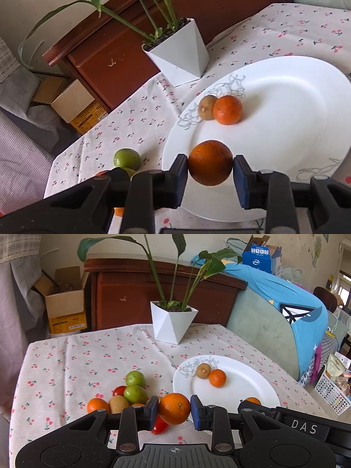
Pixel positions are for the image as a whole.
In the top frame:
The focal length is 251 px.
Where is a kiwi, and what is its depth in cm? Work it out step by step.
Location: (206, 108)
Opposite edges: (204, 120), (209, 95)
Apparent size = √((209 - 204)² + (120 - 95)²) = 25 px
Real size ≈ 2.9 cm
Depth = focal length × real size / apparent size = 251 × 2.9 / 25 = 29.1 cm
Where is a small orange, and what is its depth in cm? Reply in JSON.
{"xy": [227, 110], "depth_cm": 25.5}
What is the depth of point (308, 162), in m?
0.179
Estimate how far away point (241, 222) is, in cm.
17.9
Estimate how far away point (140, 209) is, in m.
0.068
